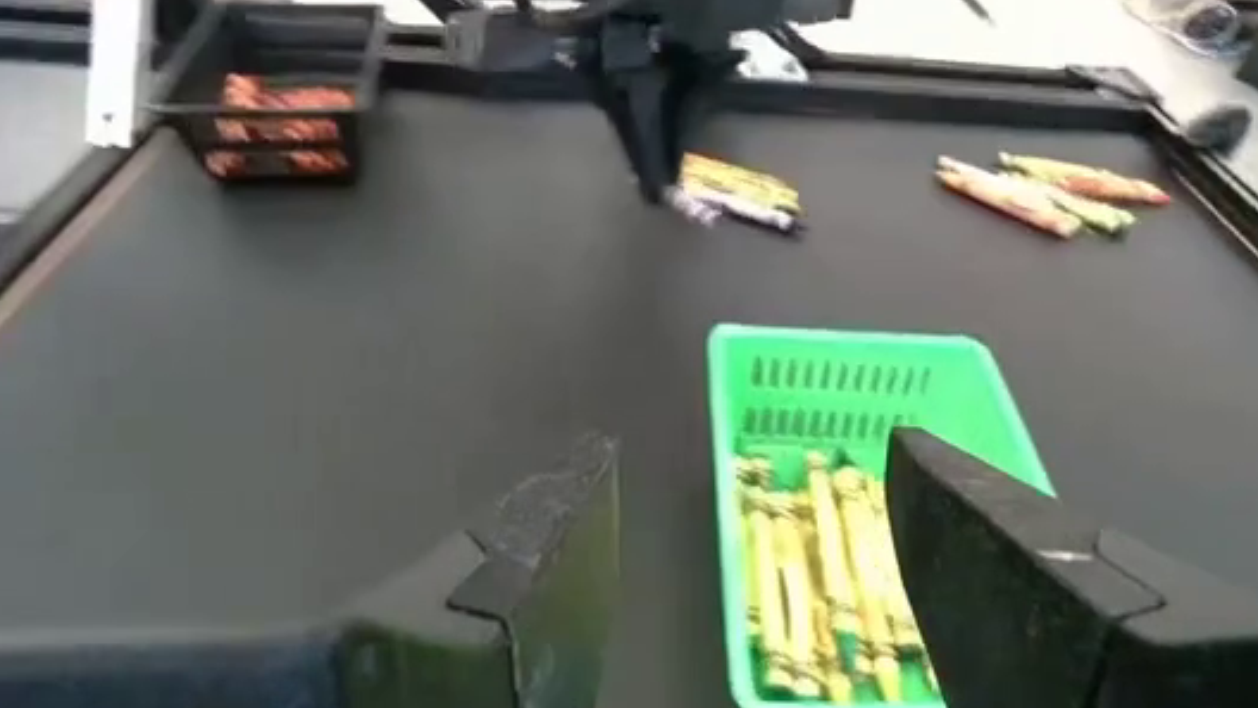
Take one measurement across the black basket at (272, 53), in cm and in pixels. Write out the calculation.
Actual span ≈ 11.5 cm
Edge pixels: (170, 92), (375, 92)
Span in the image = 375 - 170 = 205 px
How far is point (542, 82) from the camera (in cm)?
56.4
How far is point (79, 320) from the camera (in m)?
0.364
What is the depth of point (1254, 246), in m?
0.498
